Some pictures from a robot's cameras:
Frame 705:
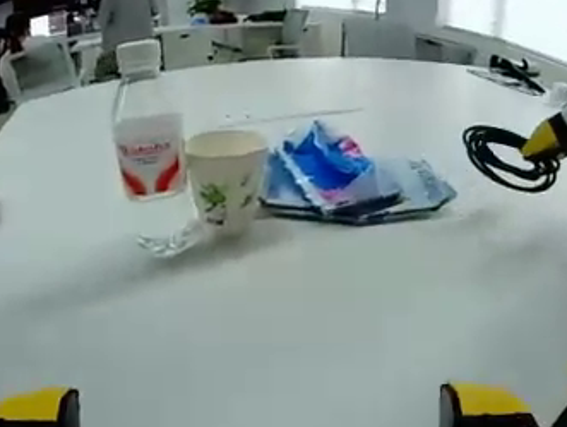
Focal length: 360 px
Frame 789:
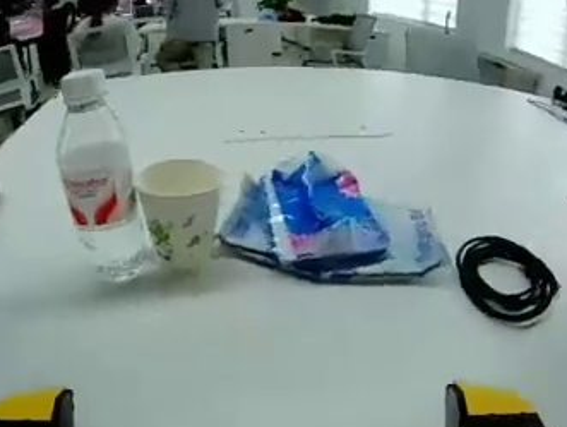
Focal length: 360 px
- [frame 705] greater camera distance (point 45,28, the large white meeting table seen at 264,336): Point 45,28.
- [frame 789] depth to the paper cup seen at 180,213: 269 mm.
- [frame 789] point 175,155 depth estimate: 507 mm.
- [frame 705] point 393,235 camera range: 337 mm.
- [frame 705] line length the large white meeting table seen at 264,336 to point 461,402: 164 mm.
